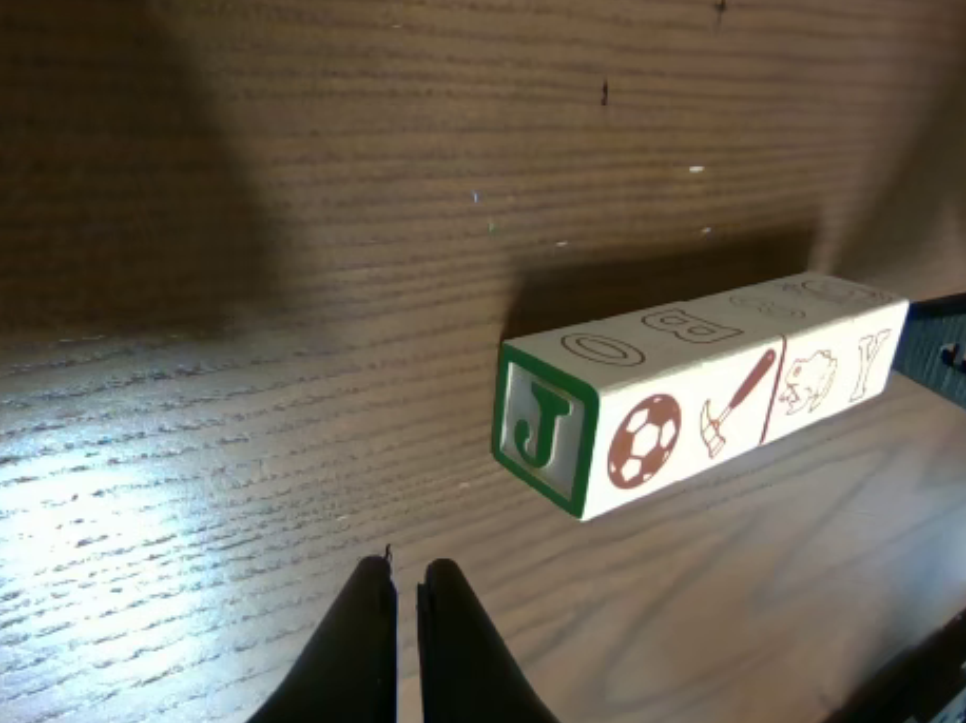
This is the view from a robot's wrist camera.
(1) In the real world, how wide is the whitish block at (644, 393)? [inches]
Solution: 1.5
